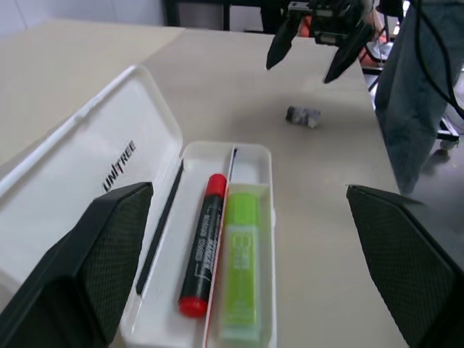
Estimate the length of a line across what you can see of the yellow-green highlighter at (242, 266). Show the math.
Real size ≈ 2.3 cm
Edge pixels: (225, 266), (259, 267)
Apparent size = √((259 − 225)² + (267 − 266)²) = 34 px
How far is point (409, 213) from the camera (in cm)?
7.0
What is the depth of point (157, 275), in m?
0.201
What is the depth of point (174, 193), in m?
0.259
